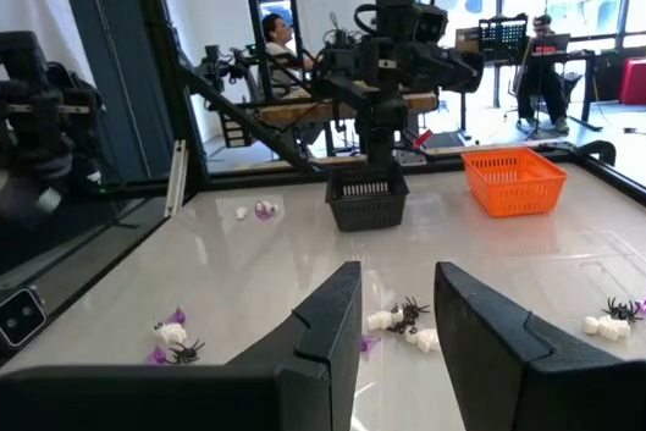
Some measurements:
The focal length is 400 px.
> How much left-right adjustment before the fingers are lined up with the small purple trinket at pixel (375, 340) in cm?
left 0.6
> How much left-right adjustment before the fingers are lined up with the black spider at pixel (622, 311) in cm?
right 21.4
> How far ahead of your fingertips is the black spider at pixel (622, 311), counting only the way the gripper faces in cm? Digits only.
20.5
> Up or down, and how much, to bring the fingers in line with the black spider at pixel (622, 311) in the wrist camera picture in cm?
down 14.5
